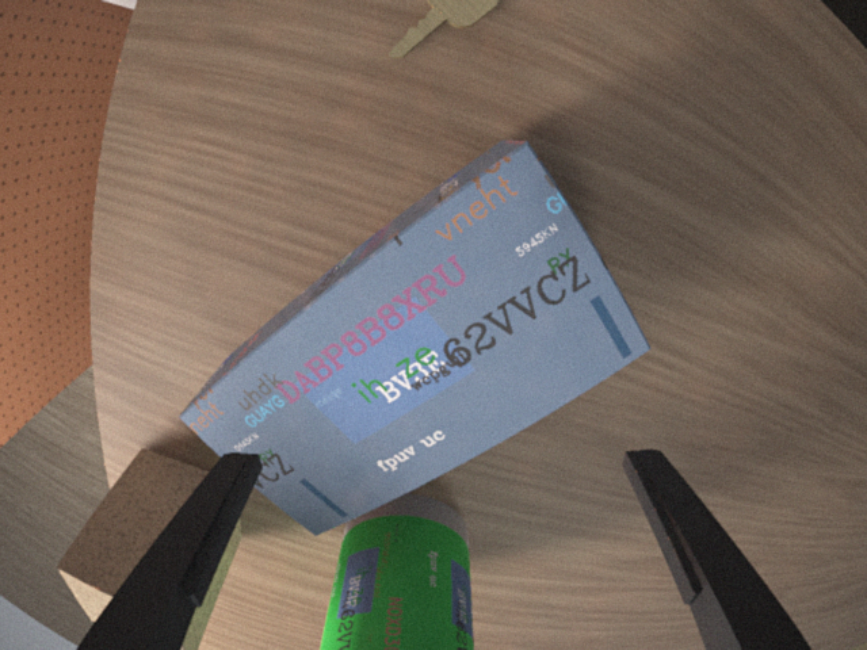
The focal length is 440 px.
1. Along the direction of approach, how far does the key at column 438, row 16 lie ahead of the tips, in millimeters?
81 millimeters
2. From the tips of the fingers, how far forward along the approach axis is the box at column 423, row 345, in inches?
1.5 inches
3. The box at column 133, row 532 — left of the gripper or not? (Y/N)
Y
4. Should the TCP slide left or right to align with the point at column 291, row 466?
left
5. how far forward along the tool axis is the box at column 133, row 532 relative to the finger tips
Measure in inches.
1.2 inches
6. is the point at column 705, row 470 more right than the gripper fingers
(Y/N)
Y
